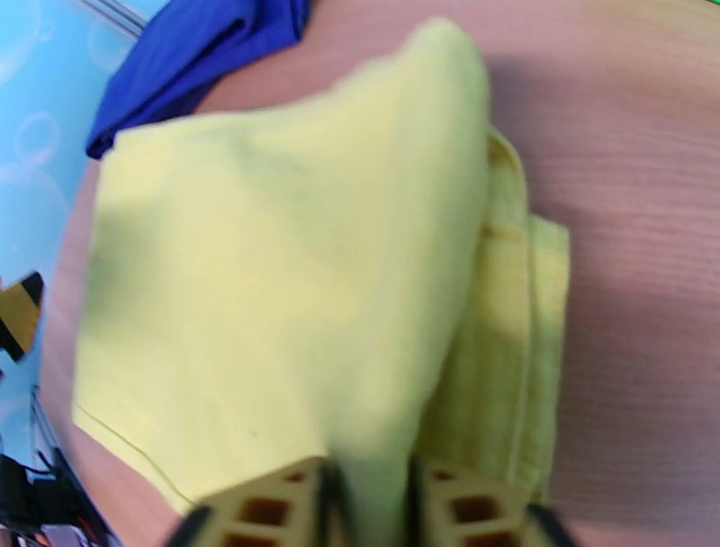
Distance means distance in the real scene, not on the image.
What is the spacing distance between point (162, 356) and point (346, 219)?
0.471 ft

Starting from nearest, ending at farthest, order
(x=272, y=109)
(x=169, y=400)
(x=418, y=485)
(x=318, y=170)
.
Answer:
(x=418, y=485)
(x=318, y=170)
(x=169, y=400)
(x=272, y=109)

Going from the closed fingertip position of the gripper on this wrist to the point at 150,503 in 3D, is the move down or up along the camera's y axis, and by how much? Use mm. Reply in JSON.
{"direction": "down", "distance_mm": 121}

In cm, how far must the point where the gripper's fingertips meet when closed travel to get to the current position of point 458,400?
3.3

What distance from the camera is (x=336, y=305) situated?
0.502 ft

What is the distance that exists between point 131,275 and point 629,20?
1.188 feet

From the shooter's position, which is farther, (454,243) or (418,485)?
(454,243)

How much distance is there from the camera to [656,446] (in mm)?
95

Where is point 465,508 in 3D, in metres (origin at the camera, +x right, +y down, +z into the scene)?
(0.021, 0.049, 0.069)

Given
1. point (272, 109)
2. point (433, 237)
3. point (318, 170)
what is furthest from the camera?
point (272, 109)

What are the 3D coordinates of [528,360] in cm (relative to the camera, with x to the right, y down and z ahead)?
(4.9, 2.4, 10.7)

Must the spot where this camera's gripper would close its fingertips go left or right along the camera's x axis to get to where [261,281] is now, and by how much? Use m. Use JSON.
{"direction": "left", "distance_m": 0.052}

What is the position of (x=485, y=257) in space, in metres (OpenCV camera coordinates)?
(0.036, -0.008, 0.114)

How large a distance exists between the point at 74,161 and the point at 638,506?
82.7cm

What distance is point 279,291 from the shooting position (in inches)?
6.52

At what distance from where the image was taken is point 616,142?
127 mm

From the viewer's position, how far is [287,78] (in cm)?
23.7

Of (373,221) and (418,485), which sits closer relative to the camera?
(418,485)

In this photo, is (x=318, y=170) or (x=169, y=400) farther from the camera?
(x=169, y=400)

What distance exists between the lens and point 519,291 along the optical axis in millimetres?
109

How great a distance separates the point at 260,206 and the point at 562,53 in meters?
0.17

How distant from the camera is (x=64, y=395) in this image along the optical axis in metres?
0.34

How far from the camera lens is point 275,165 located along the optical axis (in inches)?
7.08

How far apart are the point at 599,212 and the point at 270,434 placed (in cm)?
16.8

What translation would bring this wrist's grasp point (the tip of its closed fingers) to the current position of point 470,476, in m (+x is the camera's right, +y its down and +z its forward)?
(0.021, -0.004, -0.014)

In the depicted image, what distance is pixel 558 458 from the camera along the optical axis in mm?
113

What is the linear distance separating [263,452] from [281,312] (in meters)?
0.07
